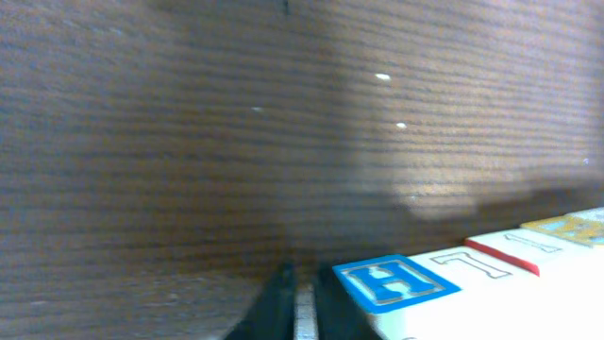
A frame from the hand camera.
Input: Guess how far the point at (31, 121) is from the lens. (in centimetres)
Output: 7.2
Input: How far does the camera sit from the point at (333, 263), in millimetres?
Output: 102
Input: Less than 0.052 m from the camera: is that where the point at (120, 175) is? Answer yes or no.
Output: No
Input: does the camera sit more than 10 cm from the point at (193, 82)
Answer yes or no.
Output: No
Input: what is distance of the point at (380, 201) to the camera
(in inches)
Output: 4.2
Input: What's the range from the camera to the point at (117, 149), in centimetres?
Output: 7.8
